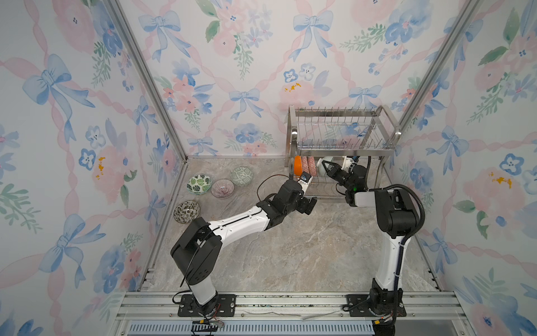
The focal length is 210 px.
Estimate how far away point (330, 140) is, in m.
1.169
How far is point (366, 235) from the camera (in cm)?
92.6
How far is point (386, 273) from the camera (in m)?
0.640
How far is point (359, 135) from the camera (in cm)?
116.0
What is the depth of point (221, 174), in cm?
115.0
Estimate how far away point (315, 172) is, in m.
1.040
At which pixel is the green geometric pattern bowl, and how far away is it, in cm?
(240, 176), 111.8 cm
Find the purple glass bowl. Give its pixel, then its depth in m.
(222, 188), 1.066 m
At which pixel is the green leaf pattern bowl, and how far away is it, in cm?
(198, 184), 108.4 cm
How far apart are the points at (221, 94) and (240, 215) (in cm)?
66.3
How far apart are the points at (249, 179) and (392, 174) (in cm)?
81.9
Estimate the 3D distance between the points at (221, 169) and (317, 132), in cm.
56.7
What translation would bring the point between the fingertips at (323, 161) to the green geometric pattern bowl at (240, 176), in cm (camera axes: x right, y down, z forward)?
-41.9, 6.9, 11.0
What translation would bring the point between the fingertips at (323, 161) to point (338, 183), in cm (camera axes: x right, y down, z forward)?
5.0, 10.5, -6.5
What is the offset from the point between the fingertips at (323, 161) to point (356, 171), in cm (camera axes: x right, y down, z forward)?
8.7, 5.5, -17.6
